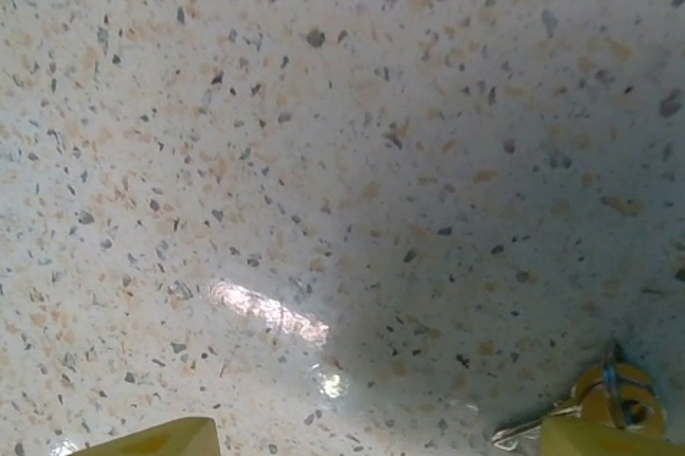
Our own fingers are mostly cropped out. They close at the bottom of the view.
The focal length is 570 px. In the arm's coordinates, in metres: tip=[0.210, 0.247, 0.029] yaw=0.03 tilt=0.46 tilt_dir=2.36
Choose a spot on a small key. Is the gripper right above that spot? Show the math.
Small key: pixel (603, 402)
Spot straight below the gripper: (409, 397)
Gap right in the picture ≈ 0.035 m
Gap up in the picture ≈ 0.004 m
Picture right, in the arm's axes = (cos(yaw), sin(yaw)) = (cos(0.03), sin(0.03)) = (1.000, 0.030)
Picture up, in the arm's axes = (-sin(yaw), cos(yaw)) = (-0.030, 1.000)
Move = gap right · picture right + gap up · picture up = 0.035 · (1.000, 0.030) + 0.004 · (-0.030, 1.000) = (0.035, 0.005) m
Target = tip + move = (0.210, 0.247) + (0.035, 0.005) = (0.245, 0.252) m
Distance to move = √(0.035² + 0.005²) = 0.035 m
Lined up (within 0.02 m)? 0.035 ≥ 0.02, so no
